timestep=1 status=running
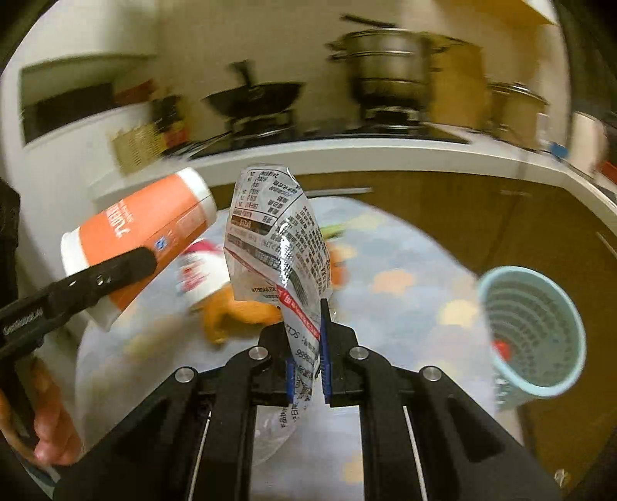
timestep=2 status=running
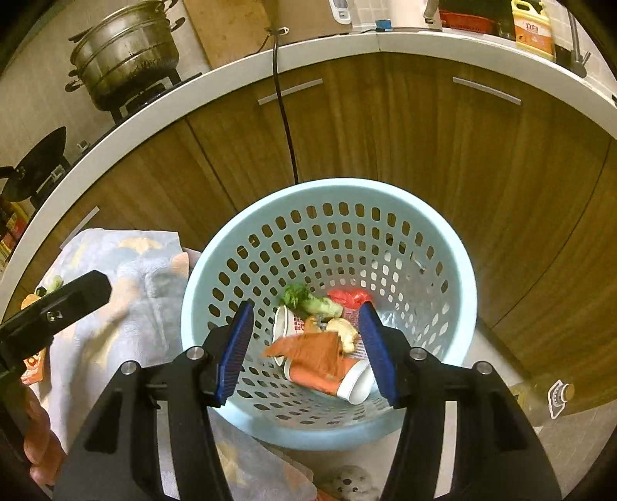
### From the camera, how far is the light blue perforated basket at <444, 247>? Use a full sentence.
The light blue perforated basket at <444, 247> lies at roughly 18.8 centimetres from the camera.

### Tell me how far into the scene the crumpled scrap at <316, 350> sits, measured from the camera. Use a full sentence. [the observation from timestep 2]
The crumpled scrap at <316, 350> lies at roughly 27.9 centimetres from the camera.

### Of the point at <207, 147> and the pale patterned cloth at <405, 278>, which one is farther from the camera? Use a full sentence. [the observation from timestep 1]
Of the pale patterned cloth at <405, 278> and the point at <207, 147>, the one with the larger depth is the point at <207, 147>.

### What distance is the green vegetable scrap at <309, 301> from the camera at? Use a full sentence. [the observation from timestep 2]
Seen from the camera, the green vegetable scrap at <309, 301> lies at a depth of 35.7 centimetres.

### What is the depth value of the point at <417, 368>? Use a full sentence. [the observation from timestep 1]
The camera is separated from the point at <417, 368> by 18.8 centimetres.

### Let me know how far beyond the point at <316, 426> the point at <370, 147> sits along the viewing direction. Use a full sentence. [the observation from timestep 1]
Compared with the point at <316, 426>, the point at <370, 147> is farther from the lens by 25.0 centimetres.

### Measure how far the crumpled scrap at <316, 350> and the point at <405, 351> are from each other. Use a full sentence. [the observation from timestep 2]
Going straight from the crumpled scrap at <316, 350> to the point at <405, 351> covers 22.0 centimetres.

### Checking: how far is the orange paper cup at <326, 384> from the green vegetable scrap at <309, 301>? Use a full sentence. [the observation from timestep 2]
The segment joining the orange paper cup at <326, 384> and the green vegetable scrap at <309, 301> has a length of 13.3 centimetres.

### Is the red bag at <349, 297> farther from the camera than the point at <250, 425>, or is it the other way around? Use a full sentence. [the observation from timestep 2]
Between the red bag at <349, 297> and the point at <250, 425>, the more distant from the lens is the red bag at <349, 297>.

